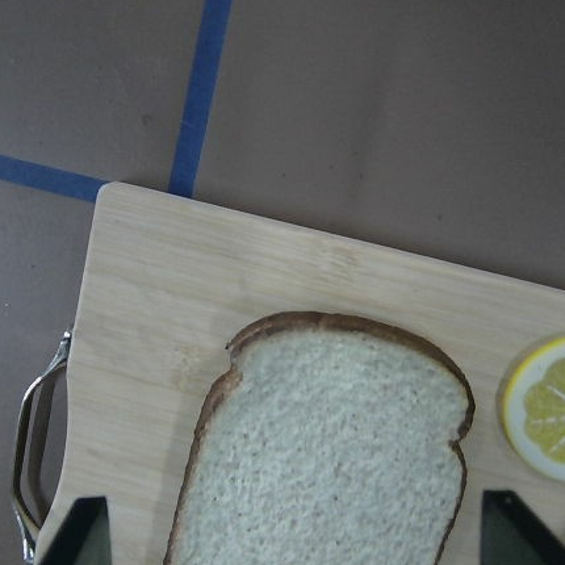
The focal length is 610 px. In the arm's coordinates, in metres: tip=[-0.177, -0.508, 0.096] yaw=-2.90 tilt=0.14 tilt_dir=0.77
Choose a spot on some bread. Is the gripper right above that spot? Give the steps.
Bread: pixel (323, 486)
Where the gripper would land: (301, 413)
Offset right in the picture: about 0.009 m
Offset up in the picture: about -0.029 m
Picture right, in the arm's axes = (cos(yaw), sin(yaw)) = (cos(-2.90), sin(-2.90)) = (-0.971, -0.239)
Picture up, in the arm's axes = (-sin(yaw), cos(yaw)) = (0.239, -0.971)
Move = offset right * picture right + offset up * picture up = 0.009 * (-0.971, -0.239) + (-0.029) * (0.239, -0.971) = (-0.016, 0.026) m
New position = tip + move = (-0.177, -0.508) + (-0.016, 0.026) = (-0.193, -0.482) m
Length of the move = sqrt((-0.016)^2 + 0.026^2) = 0.031 m
Lined up (within 0.02 m)? 0.031 >= 0.02, so no
